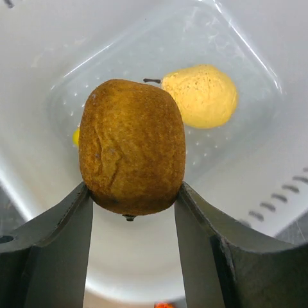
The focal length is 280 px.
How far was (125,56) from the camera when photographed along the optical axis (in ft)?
1.18

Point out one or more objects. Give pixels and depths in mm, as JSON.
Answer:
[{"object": "yellow pear", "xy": [200, 95], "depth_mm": 298}]

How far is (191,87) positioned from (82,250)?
0.23 meters

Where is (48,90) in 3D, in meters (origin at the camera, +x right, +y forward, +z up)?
(-0.133, 0.339, 0.079)

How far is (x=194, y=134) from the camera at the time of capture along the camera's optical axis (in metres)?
0.36

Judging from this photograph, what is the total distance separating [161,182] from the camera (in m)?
0.12

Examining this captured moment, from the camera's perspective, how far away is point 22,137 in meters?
0.26

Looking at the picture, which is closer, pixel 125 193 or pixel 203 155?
pixel 125 193

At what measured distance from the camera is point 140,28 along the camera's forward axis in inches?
14.24

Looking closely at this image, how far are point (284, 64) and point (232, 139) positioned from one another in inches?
4.36

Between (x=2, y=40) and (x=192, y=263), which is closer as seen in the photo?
(x=192, y=263)

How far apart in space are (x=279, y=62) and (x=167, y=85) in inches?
6.03

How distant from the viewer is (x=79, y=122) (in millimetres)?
348

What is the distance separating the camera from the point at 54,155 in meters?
0.32

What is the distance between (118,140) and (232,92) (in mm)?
226

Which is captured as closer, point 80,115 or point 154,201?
point 154,201

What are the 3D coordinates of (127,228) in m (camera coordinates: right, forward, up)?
(-0.032, 0.331, -0.090)

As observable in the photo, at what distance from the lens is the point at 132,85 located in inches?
5.16
